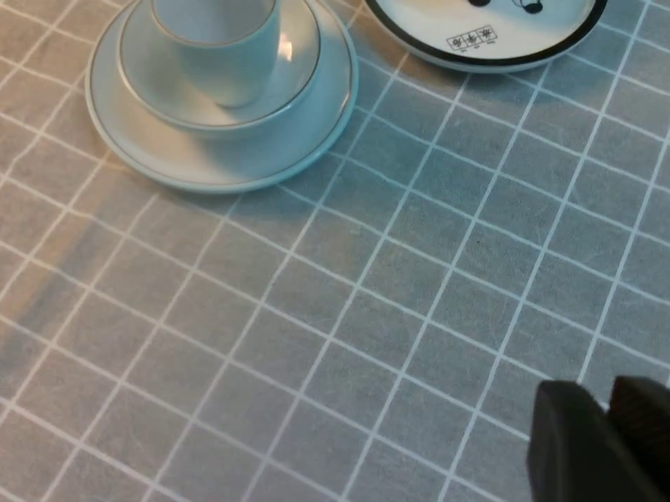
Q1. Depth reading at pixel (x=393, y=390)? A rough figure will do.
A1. 15 in

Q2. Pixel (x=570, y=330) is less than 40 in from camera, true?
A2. Yes

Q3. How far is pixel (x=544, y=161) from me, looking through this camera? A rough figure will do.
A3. 17 in

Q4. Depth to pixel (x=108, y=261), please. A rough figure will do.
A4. 16 in

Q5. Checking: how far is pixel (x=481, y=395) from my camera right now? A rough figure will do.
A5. 15 in

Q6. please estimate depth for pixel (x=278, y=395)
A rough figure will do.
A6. 15 in

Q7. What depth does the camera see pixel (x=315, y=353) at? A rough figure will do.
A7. 15 in

